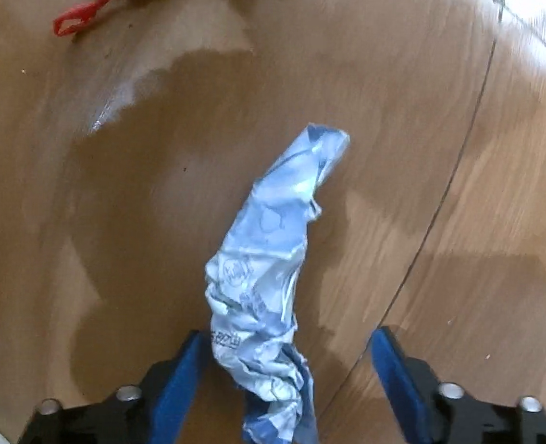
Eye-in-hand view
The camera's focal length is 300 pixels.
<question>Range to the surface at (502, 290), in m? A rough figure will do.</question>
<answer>~0.11 meters</answer>
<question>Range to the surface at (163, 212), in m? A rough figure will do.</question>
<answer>~0.12 meters</answer>
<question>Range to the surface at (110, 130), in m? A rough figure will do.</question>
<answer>~0.12 meters</answer>
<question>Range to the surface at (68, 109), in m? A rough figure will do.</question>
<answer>~0.12 meters</answer>
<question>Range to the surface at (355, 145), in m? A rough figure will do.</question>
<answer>~0.12 meters</answer>
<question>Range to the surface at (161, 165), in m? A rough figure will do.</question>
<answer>~0.12 meters</answer>
